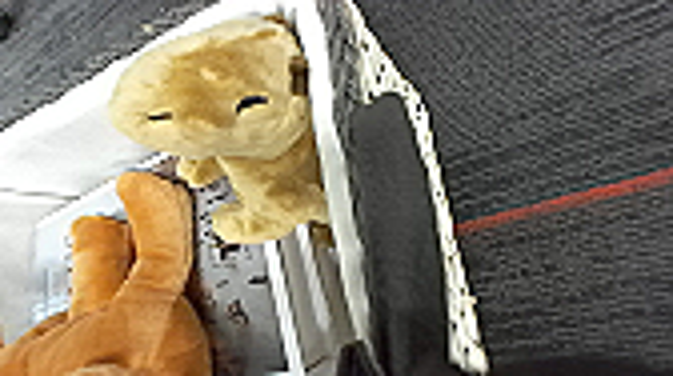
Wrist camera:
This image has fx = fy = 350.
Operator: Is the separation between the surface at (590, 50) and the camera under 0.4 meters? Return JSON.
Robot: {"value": true}
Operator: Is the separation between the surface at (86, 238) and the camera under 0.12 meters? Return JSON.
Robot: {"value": false}
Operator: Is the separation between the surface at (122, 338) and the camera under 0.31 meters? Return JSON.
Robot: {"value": true}
